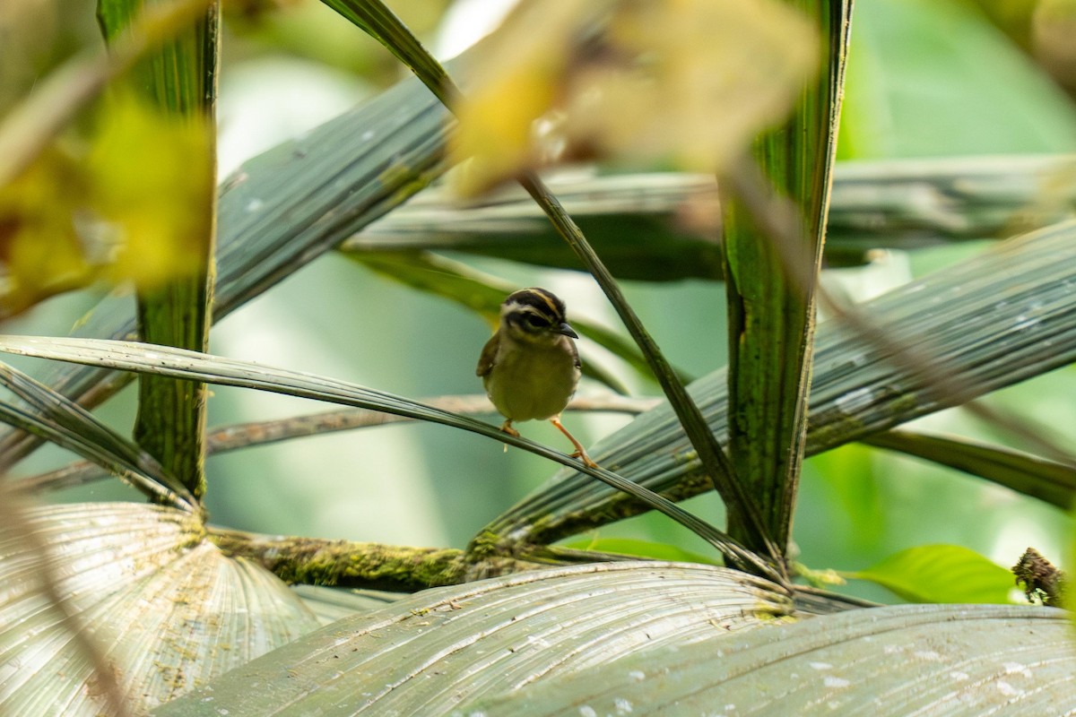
camera to the spot at (618, 79) distance pls
Roughly is fine. Answer: about 29 cm
Guess how far the small perched bird at (532, 363) is from the lens. Roughly is fine. Answer: about 60 cm
I'd like the distance from the camera to the spot at (110, 272). Roughly is fine. Answer: about 34 cm
